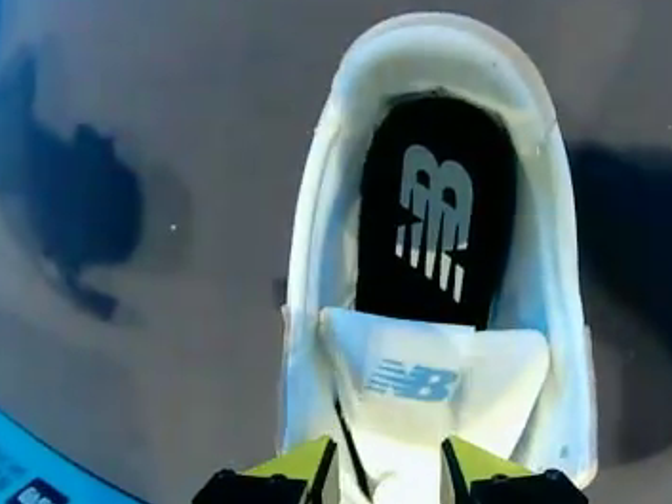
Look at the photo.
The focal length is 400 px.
Find the depth of the insole at (434, 202). Give it in centimeters. Return JSON. -> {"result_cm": 15}
Is point (560, 320) less than 6 cm away from where the picture was taken? Return JSON. -> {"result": false}
Let me know the depth of point (130, 38). Give it in centimeters. Return JSON. -> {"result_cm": 23}
